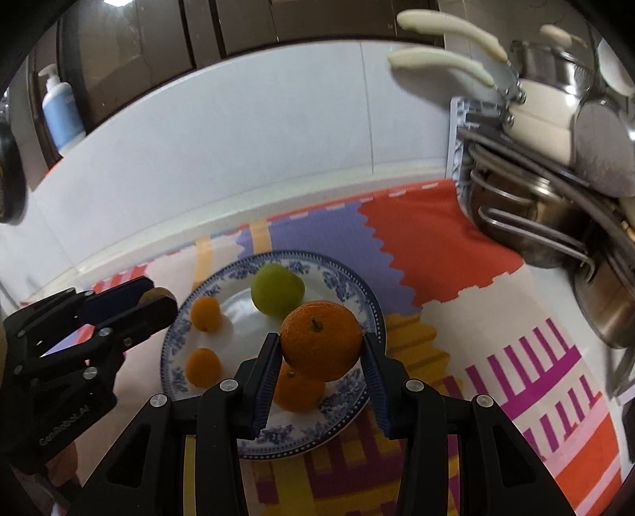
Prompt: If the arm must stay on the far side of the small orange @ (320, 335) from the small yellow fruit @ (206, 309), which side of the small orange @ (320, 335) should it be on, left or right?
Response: right

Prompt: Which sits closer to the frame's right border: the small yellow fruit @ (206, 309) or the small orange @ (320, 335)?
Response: the small orange

